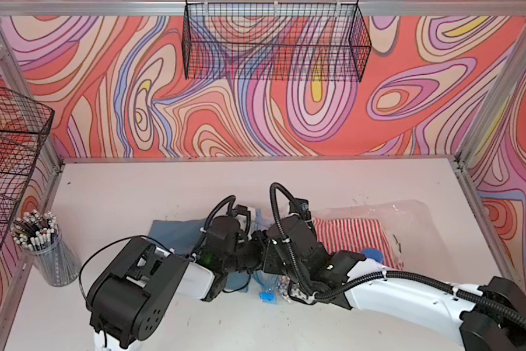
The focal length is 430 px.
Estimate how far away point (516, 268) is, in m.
1.046
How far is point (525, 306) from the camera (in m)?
0.485
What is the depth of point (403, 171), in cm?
125.6
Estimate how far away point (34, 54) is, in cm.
100.2
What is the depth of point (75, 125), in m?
1.170
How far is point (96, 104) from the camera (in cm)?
112.5
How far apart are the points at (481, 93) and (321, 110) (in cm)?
41.3
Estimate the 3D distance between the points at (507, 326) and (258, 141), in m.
0.824
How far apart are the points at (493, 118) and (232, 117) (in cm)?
69.0
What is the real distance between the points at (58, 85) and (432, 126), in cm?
100.1
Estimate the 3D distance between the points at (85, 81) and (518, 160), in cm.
107.5
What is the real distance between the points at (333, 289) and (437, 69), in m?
0.704
